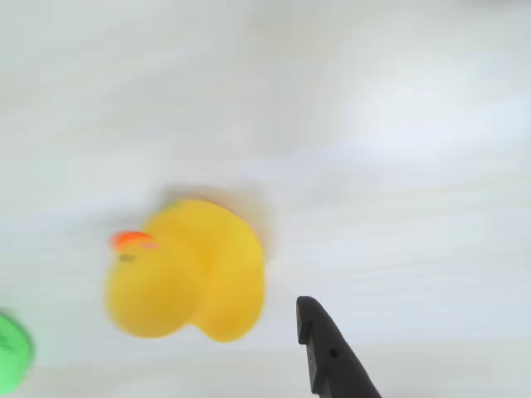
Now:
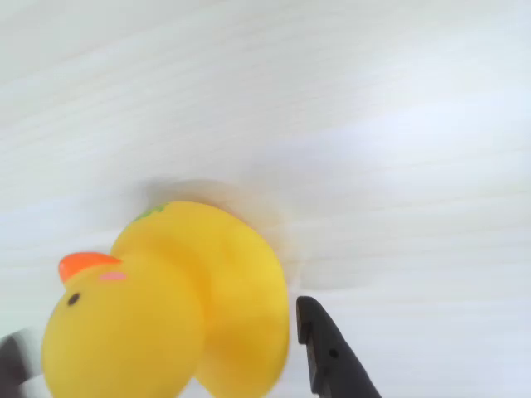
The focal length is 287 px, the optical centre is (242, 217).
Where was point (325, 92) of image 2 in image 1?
[294, 130]
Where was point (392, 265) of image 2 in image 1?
[348, 267]
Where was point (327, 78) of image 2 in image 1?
[295, 119]
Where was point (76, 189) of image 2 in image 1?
[89, 202]
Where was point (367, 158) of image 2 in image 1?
[327, 182]
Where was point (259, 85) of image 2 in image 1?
[242, 123]
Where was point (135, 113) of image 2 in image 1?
[141, 141]
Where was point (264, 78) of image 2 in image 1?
[246, 117]
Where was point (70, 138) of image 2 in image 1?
[84, 160]
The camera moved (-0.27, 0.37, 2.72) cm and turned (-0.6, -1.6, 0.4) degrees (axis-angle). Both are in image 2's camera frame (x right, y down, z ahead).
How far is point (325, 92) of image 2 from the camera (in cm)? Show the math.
Match in image 1: (294, 130)
Lens distortion: small
Without the rotation = (294, 130) rotated by (0.6, 1.6, -0.4) degrees = (302, 126)
Disparity in y = 126 - 92 = 34 px
Pixels from centre = 126 - 217 = -91 px
Depth = (focal length * move down - pixels from centre * move ahead) / disparity = (287 * 0.37 - (-91) * 2.72) / 34 = (106.19 - (-247.52)) / 34 = 353.71 / 34 = 10.4 cm
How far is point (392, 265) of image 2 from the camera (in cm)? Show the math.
Match in image 1: (348, 267)
Lens distortion: small
Without the rotation = (348, 267) rotated by (0.6, 1.6, -0.4) degrees = (357, 264)
Disparity in x = 357 - 392 = -35 px
Pixels from centre = 357 - 242 = 115 px
Depth = (focal length * move right - pixels from centre * move ahead) / disparity = (287 * (-0.27) - 115 * 2.72) / (-35) = (-77.49 - 312.8) / (-35) = -390.29 / (-35) = 11.2 cm
